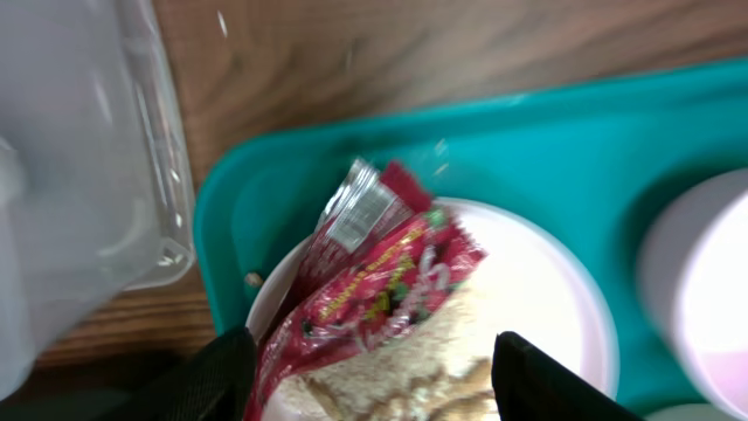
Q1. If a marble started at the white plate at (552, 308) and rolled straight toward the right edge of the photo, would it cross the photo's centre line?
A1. No

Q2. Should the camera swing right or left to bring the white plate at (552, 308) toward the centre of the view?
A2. Right

